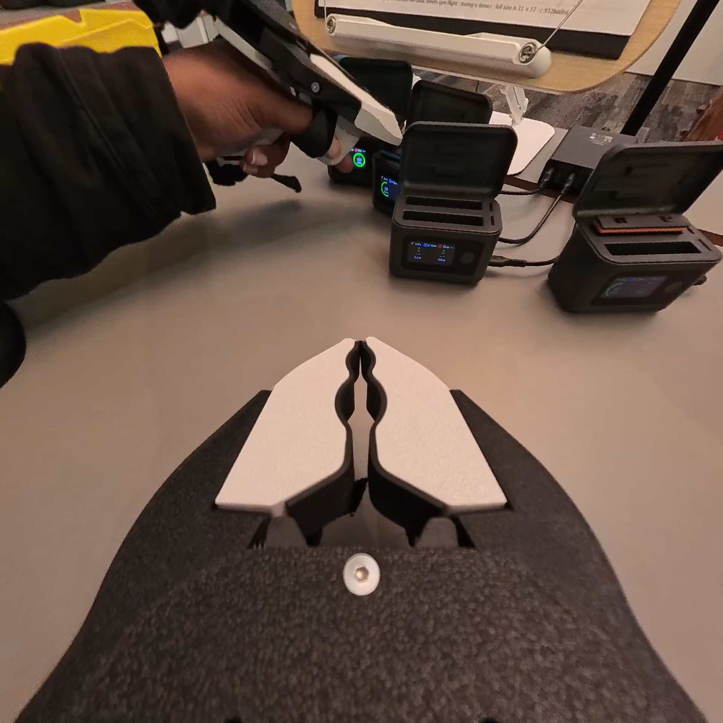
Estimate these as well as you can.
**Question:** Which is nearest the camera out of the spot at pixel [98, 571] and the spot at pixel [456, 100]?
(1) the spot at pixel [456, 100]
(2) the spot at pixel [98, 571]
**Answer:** 2

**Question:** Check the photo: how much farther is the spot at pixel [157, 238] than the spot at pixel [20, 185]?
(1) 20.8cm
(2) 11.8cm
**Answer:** 2

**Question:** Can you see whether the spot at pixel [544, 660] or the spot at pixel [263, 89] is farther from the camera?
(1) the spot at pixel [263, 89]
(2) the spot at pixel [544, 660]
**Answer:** 1

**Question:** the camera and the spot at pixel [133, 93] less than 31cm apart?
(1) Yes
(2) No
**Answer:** 1

